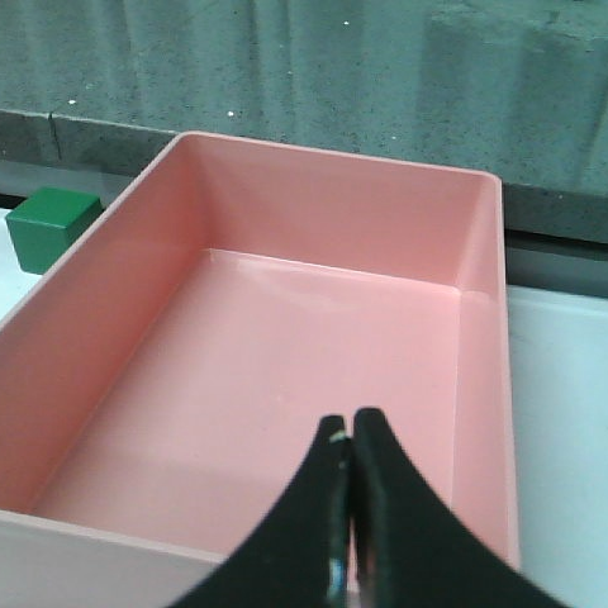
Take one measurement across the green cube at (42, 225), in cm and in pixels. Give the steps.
Real size ≈ 6.4 cm
Edges: (16, 253), (76, 191)
Size in pixels = √((76 - 16)² + (253 - 191)²) = 86 px
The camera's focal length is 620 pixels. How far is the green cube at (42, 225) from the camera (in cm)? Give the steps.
Distance = focal length · real size / size in pixels = 620 · 6.4 / 86 = 46.1 cm
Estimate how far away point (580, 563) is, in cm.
32.9
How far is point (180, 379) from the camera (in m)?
0.40
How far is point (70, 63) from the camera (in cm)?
57.8
